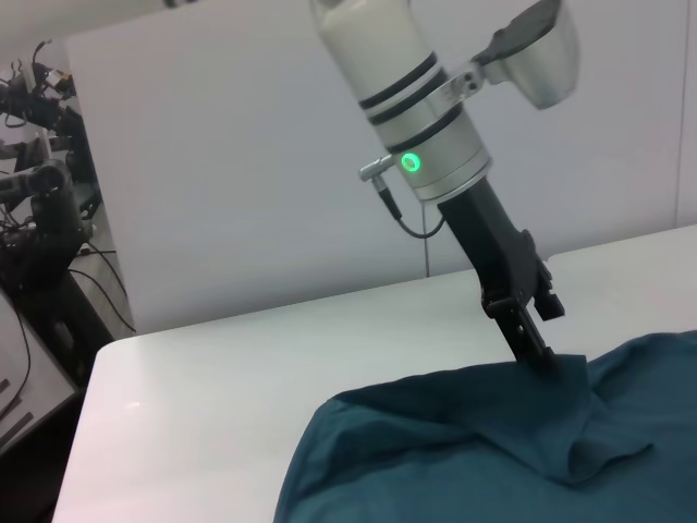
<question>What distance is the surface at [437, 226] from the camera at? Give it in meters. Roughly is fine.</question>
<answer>0.82 meters.</answer>
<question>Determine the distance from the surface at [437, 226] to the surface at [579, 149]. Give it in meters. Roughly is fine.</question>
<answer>0.20 meters.</answer>
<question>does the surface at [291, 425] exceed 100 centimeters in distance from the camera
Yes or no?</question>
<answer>No.</answer>
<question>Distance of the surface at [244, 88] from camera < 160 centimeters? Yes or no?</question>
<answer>Yes.</answer>
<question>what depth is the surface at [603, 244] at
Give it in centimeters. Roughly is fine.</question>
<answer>89 centimeters.</answer>
